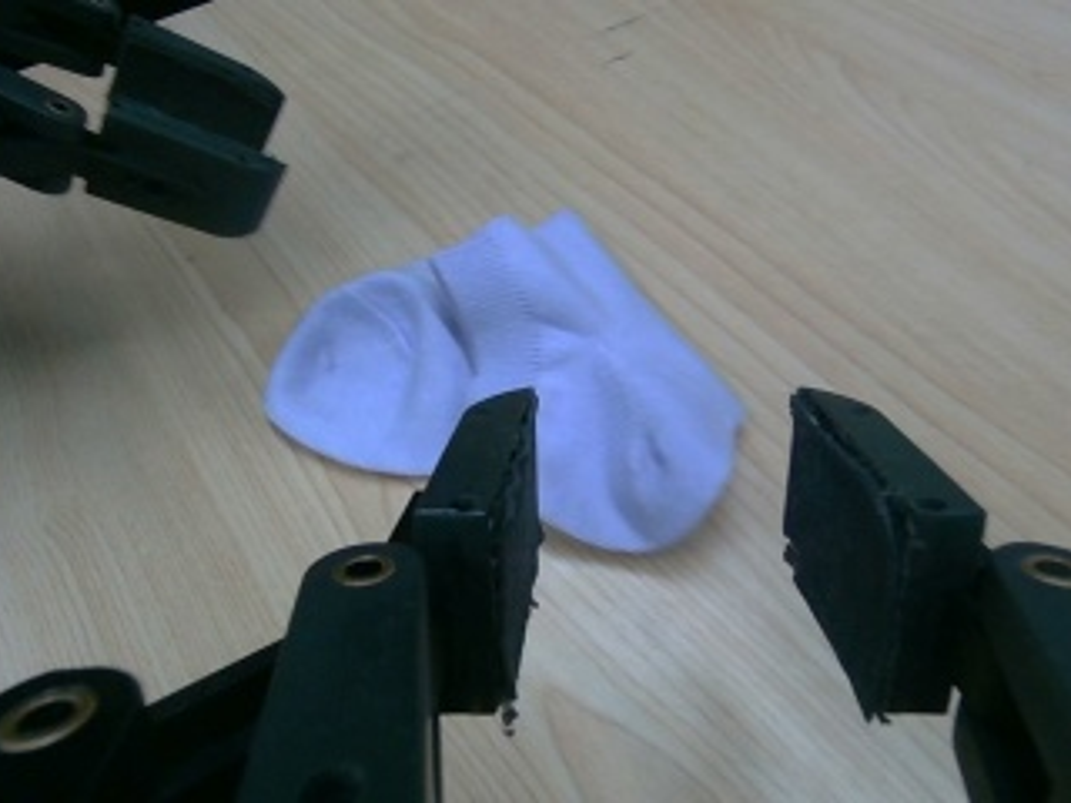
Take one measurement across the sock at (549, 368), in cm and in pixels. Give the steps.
Real span ≈ 12.2 cm
Opposite edges: (325, 295), (735, 430)
Span in pixels = sqrt((735 - 325)^2 + (430 - 295)^2) = 432 px
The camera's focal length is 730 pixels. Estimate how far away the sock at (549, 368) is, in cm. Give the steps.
Distance from the camera = focal length * real span / span in pixels = 730 * 12.2 / 432 = 20.6 cm
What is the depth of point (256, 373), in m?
0.212
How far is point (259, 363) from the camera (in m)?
0.214
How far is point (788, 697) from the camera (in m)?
0.155
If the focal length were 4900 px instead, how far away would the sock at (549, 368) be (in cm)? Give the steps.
Distance from the camera = focal length * real span / span in pixels = 4900 * 12.2 / 432 = 138.4 cm
